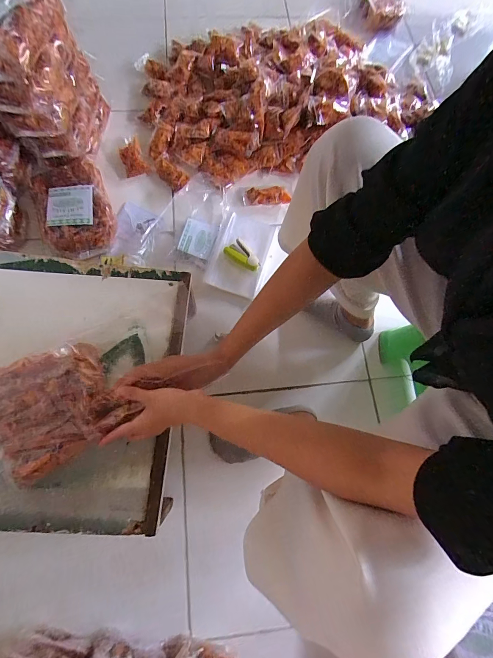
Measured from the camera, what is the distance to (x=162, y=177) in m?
0.787

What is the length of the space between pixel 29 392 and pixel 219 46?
3.244 feet

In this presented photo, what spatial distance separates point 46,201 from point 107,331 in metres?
0.433

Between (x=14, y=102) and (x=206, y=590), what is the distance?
0.954 meters

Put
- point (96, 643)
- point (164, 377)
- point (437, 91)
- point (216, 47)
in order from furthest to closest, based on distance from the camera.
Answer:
1. point (437, 91)
2. point (216, 47)
3. point (96, 643)
4. point (164, 377)

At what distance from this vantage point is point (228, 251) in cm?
71.4

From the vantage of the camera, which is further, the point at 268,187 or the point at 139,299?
the point at 268,187

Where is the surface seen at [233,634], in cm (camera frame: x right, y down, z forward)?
(-2.2, 50.5, 52.3)

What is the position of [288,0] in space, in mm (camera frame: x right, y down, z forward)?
(144, -1120, 1079)

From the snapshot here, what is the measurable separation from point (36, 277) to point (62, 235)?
0.200m

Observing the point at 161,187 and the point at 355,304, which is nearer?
the point at 355,304

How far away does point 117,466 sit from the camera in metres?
0.447

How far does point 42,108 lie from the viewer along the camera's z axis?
0.622 meters

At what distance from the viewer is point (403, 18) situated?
1021mm

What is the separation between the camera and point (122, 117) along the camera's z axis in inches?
33.37

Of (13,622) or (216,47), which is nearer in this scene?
(13,622)

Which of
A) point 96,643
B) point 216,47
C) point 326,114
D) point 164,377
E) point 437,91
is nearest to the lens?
point 164,377

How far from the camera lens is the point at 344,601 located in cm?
23.6

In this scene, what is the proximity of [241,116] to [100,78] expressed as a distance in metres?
0.363

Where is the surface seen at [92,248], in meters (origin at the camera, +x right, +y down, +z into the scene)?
(-0.344, -0.180, 0.707)

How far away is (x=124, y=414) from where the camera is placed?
1.374 ft

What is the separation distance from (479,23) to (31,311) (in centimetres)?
168.4

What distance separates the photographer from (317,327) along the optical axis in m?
0.689
